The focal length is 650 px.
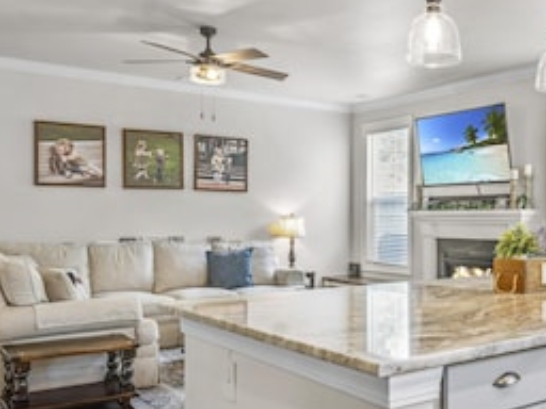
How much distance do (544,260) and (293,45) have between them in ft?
12.0

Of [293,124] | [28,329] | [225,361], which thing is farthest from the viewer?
[293,124]

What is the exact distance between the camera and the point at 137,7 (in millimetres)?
4786

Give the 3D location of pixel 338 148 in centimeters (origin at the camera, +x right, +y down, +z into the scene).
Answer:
(87, -72, 838)

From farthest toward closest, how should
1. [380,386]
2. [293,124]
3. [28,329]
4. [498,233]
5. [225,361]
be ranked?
1. [293,124]
2. [498,233]
3. [28,329]
4. [225,361]
5. [380,386]

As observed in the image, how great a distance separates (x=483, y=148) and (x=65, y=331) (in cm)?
406

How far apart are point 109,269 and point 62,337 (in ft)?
6.90

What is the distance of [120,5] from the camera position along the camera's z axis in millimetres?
4758

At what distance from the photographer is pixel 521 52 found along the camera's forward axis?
5.37 meters

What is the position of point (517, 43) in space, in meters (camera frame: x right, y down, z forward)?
(2.02, -1.34, 5.11)

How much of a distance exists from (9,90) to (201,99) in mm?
1810

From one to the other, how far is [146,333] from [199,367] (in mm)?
2646

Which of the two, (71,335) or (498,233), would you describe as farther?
(498,233)

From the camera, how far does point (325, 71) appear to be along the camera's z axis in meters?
6.45

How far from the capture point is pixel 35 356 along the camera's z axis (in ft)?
13.9

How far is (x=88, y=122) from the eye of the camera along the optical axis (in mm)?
7058

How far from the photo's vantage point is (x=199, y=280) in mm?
7082

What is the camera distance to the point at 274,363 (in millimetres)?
1862

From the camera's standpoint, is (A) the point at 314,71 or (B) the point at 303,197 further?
(B) the point at 303,197

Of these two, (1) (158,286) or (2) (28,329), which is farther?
(1) (158,286)

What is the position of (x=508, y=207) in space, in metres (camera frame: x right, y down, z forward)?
(2.28, 0.03, 5.97)

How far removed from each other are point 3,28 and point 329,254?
4.36 metres

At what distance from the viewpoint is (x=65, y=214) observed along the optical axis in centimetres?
698
